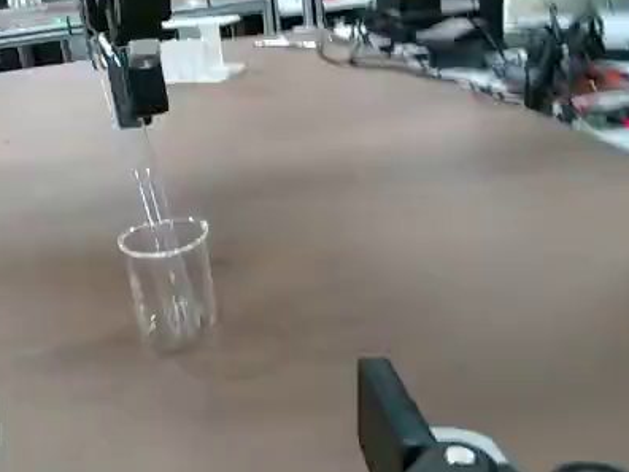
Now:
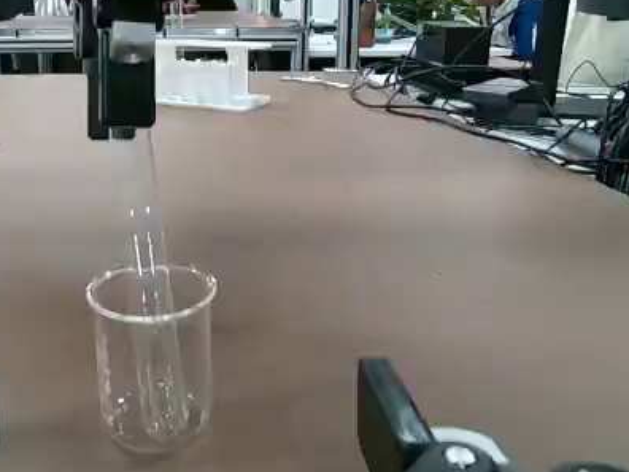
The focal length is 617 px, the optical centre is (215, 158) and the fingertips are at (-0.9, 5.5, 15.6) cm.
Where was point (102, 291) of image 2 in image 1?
[128, 241]
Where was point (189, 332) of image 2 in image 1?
[195, 262]
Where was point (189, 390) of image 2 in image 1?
[199, 304]
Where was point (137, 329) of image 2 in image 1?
[156, 266]
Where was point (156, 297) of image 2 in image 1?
[165, 240]
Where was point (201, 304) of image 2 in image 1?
[199, 240]
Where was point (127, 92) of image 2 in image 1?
[146, 92]
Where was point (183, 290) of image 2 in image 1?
[184, 233]
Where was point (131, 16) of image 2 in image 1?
[141, 35]
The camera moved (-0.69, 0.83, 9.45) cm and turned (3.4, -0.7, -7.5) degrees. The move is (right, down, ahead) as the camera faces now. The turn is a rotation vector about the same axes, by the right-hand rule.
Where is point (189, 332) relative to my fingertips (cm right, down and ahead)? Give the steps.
In image 1: (195, 262)
Lens distortion: small
Without the rotation = (195, 262) rotated by (-3.4, 0.7, 7.5) degrees = (186, 297)
Disparity in y = 297 - 332 = -35 px
Pixels from centre = 297 - 158 = 139 px
Depth = (focal length * move down - pixels from centre * move ahead) / disparity = (617 * 0.83 - 139 * 9.45) / (-35) = (512.11 - 1313.55) / (-35) = -801.44 / (-35) = 22.9 cm
Right of the camera = (x - centre x) * depth / focal length = (189 - 215) * 22.9 / 617 = -1.0 cm
Down from the camera = (y - centre y) * depth / focal length = (332 - 158) * 22.9 / 617 = 6.5 cm
From the fingertips = (right, down, depth) - fingertips = (-1.0, 6.5, 22.9) - (-0.9, 5.5, 15.6) = (-0.1, 1.0, 7.3) cm
Is that point where the fingertips would close? no
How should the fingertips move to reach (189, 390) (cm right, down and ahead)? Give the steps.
In image 1: (199, 304)
Lens distortion: small
Without the rotation = (199, 304) rotated by (-3.4, 0.7, 7.5) degrees = (185, 340)
Disparity in y = 340 - 390 = -50 px
Pixels from centre = 340 - 158 = 182 px
Depth = (focal length * move down - pixels from centre * move ahead) / disparity = (617 * 0.83 - 182 * 9.45) / (-50) = (512.11 - 1719.9) / (-50) = -1207.79 / (-50) = 24.2 cm
Right of the camera = (x - centre x) * depth / focal length = (189 - 215) * 24.2 / 617 = -1.0 cm
Down from the camera = (y - centre y) * depth / focal length = (390 - 158) * 24.2 / 617 = 9.1 cm
From the fingertips = (right, down, depth) - fingertips = (-1.0, 9.1, 24.2) - (-0.9, 5.5, 15.6) = (-0.1, 3.6, 8.6) cm
Is that point where the fingertips would close? no
